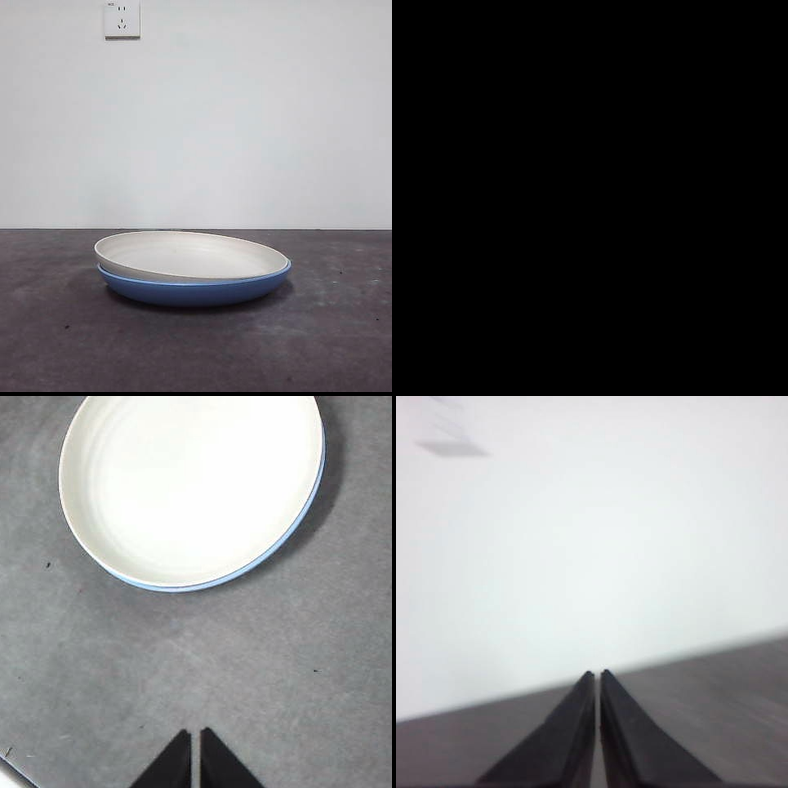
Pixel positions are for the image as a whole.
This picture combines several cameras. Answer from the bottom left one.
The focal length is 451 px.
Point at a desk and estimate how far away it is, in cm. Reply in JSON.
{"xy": [386, 696], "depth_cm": 28.5}
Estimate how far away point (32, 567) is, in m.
0.397
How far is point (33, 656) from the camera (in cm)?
37.4
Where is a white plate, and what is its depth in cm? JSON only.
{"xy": [192, 485], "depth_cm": 36.1}
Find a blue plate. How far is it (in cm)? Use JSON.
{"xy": [291, 531], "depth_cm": 30.4}
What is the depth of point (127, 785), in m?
0.323
